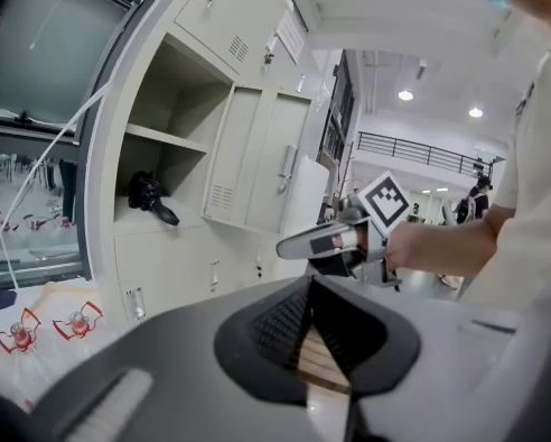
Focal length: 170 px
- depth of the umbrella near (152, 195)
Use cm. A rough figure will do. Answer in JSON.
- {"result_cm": 42}
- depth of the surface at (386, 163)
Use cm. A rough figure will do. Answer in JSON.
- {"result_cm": 532}
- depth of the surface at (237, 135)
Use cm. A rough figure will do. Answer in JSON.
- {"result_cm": 45}
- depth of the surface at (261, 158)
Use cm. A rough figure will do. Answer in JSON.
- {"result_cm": 46}
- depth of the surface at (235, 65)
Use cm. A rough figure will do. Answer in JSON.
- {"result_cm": 38}
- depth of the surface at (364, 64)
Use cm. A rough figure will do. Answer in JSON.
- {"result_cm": 314}
